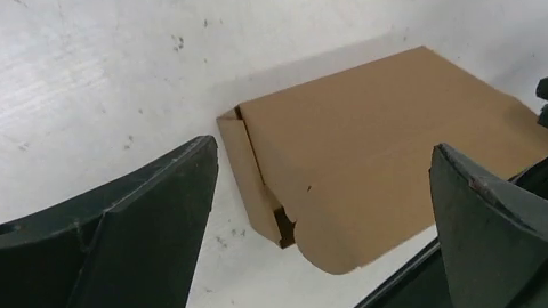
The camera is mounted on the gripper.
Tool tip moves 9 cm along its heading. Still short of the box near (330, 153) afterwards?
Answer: no
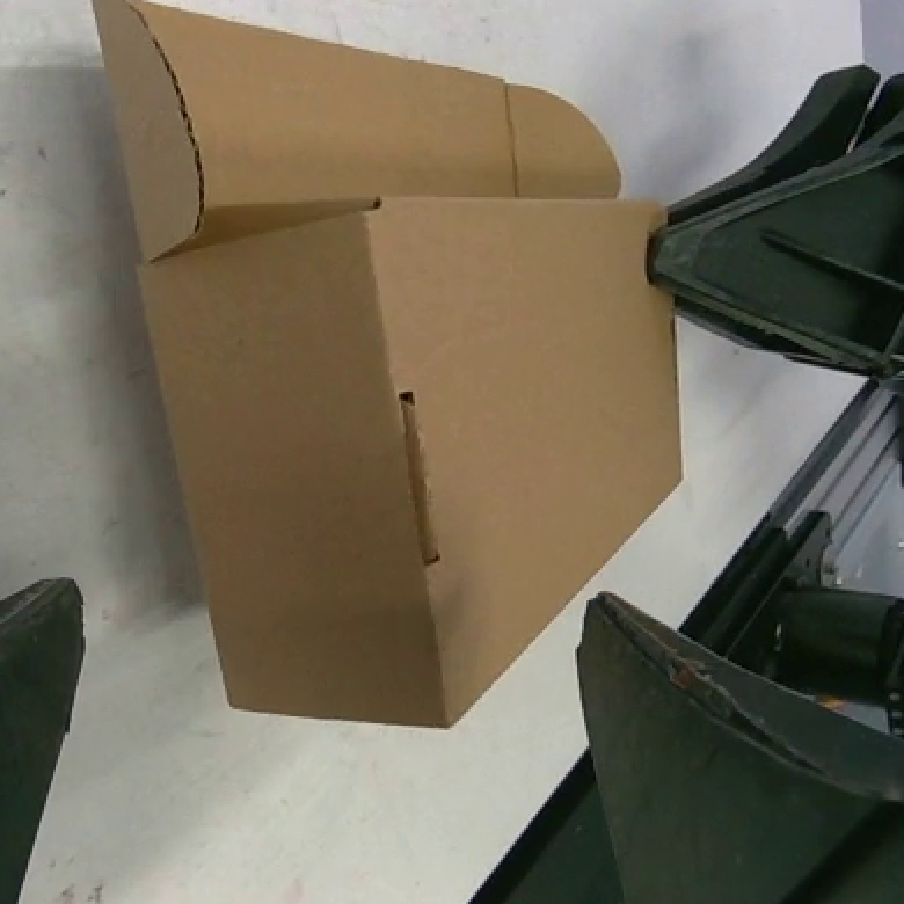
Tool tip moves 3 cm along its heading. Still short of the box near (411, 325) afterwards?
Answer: yes
